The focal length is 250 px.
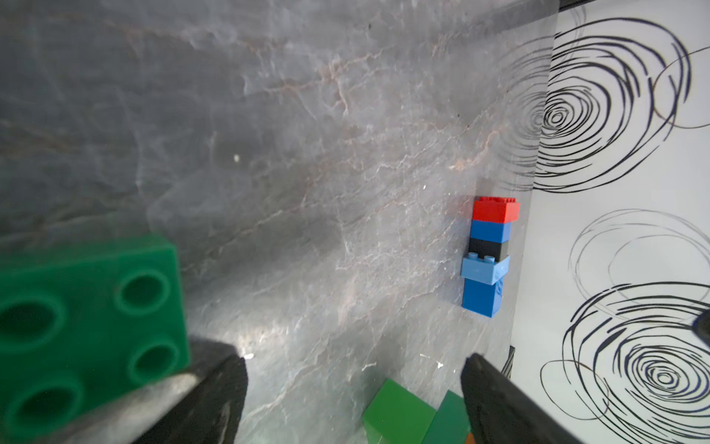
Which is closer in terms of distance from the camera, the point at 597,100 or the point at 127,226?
the point at 127,226

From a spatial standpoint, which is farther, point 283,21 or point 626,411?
point 626,411

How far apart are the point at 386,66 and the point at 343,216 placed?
0.08m

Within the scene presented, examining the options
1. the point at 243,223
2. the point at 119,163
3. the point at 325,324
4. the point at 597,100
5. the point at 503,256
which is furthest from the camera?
the point at 597,100

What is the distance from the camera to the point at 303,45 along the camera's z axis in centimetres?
9.9

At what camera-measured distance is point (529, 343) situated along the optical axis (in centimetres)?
59.9

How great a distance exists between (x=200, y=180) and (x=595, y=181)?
692mm

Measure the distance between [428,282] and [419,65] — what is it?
6.05 inches

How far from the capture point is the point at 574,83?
51.3 centimetres

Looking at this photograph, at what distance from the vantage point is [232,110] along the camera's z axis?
0.273 ft

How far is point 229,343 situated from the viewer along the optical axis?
0.09 m

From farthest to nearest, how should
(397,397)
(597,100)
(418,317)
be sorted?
1. (597,100)
2. (418,317)
3. (397,397)

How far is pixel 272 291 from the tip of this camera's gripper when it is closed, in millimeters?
42

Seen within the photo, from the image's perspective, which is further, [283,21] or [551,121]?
[551,121]

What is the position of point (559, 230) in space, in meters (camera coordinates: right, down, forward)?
(0.455, 0.011, 0.544)

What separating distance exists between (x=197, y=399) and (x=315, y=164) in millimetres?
87

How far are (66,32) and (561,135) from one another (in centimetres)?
71.7

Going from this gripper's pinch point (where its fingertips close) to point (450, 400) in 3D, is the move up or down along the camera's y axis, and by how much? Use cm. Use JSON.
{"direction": "down", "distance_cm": 5.7}

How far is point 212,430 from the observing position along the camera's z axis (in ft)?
0.25

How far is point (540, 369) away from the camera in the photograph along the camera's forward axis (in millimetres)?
589

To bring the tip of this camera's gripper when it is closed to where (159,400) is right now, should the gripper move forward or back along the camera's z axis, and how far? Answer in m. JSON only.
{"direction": "back", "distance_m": 0.017}

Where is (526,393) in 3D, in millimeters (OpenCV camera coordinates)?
(431, 389, 612)

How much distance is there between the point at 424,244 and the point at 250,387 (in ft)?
0.48

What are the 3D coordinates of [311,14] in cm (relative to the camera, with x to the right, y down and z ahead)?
(-1.6, -7.9, 10.0)

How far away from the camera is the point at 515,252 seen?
1.573ft

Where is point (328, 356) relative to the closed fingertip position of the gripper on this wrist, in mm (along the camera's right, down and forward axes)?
(-13, 16, 38)

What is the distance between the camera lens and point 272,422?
11.2 cm
